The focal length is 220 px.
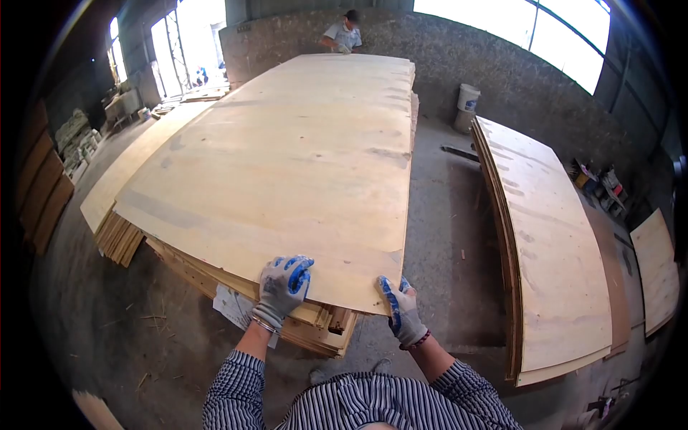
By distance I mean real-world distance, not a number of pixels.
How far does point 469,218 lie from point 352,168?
1.491 metres

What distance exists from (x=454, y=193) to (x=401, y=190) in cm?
155.3

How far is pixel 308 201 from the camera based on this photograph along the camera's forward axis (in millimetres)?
578

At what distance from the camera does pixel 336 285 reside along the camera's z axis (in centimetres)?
44.3

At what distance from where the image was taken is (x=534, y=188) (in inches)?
55.09

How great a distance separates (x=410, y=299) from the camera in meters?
0.408

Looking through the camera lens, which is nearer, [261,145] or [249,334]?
[249,334]

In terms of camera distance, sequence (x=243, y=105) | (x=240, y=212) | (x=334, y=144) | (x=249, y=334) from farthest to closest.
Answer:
(x=243, y=105), (x=334, y=144), (x=240, y=212), (x=249, y=334)

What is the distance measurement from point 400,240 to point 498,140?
77.12 inches

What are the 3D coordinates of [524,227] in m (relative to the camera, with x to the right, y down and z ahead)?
(1.092, 0.100, 1.094)

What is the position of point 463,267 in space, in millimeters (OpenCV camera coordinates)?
(840, 417, 1489)

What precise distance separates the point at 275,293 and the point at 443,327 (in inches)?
52.91

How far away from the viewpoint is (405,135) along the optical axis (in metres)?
0.790

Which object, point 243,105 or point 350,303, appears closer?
point 350,303

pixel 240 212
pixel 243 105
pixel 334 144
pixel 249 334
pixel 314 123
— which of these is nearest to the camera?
pixel 249 334

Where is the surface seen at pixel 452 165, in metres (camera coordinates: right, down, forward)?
(1.085, -0.511, 2.203)

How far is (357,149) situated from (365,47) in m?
2.771

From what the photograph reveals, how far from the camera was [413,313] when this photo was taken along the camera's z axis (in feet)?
1.264

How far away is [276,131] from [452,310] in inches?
59.82

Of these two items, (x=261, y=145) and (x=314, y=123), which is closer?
(x=261, y=145)

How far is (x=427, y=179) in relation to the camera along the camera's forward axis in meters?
2.096

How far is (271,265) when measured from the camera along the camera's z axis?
412mm

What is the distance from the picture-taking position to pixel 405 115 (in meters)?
0.915
